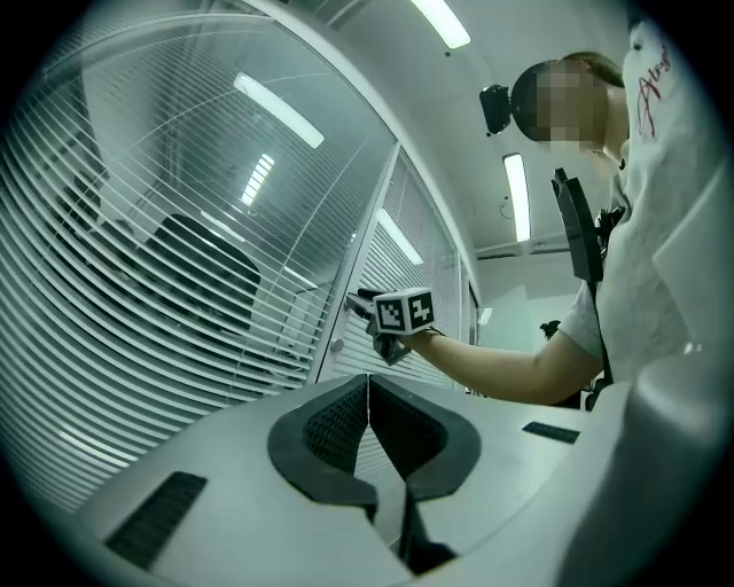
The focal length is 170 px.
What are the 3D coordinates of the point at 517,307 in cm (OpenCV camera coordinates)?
(241.3, 24.6, 227.1)

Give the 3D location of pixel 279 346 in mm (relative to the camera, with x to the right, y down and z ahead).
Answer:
(-181, 111, 323)

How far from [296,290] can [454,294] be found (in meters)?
1.289

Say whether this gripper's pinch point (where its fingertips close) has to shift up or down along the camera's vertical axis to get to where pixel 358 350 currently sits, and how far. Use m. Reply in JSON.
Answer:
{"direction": "down", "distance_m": 0.108}

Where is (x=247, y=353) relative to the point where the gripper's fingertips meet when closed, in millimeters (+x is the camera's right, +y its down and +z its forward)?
(-238, 64, 172)

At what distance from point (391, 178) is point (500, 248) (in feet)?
10.921

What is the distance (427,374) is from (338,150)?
1029 mm

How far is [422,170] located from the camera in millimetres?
1176

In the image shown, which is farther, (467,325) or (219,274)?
(467,325)

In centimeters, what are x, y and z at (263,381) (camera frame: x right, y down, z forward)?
(-20.8, 17.7, 29.2)

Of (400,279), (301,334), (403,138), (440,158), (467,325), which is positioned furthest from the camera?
(440,158)

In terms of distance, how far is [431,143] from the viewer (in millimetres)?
1853

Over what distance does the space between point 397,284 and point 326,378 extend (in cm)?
44.2

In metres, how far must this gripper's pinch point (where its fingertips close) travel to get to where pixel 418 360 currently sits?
0.693

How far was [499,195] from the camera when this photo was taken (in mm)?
2146

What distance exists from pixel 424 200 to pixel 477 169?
5.939 feet

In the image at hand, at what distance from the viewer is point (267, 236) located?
331 millimetres

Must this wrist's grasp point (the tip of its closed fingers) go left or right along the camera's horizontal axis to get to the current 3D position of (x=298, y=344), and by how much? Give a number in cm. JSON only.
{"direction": "left", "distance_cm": 16.2}

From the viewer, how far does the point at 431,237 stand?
1102 millimetres

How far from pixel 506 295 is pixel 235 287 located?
342.2 cm

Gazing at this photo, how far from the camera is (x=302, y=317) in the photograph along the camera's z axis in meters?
0.378

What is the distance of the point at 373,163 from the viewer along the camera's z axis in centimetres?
67.6

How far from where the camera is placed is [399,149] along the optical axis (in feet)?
2.971

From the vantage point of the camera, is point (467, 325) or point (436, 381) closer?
point (436, 381)

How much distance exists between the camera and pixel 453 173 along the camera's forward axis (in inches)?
83.43

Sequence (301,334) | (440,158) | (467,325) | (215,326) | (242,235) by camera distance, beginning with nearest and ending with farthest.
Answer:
1. (215,326)
2. (242,235)
3. (301,334)
4. (467,325)
5. (440,158)

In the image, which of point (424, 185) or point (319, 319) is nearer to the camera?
point (319, 319)
